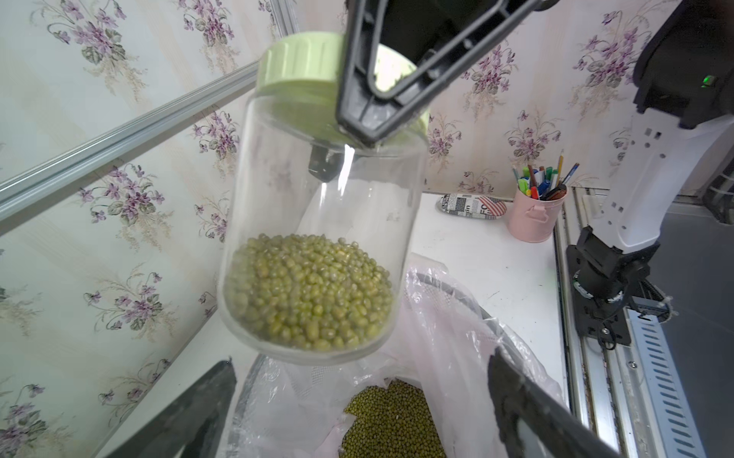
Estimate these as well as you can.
From where this photo was taken, how far away is the pink pen cup located at (536, 216)? No need to be exact. Tell me briefly.
Answer:
It's 553 mm away.
If you measured from the camera, would the surface at (229, 161) or the surface at (116, 404) be closer? Tell me briefly.
Answer:
The surface at (116, 404) is closer to the camera.
Give me the range from the camera to the surface at (419, 436). No need to be exact. Tell me briefly.
Answer:
It's roughly 357 mm from the lens.
What's the depth of the surface at (126, 276) in this frame? No need to be exact. Tell me briefly.
Answer:
Its depth is about 488 mm.
Given the surface at (88, 435) and the surface at (536, 71), return the one farther from the camera. Tell me briefly.
Answer:
the surface at (536, 71)
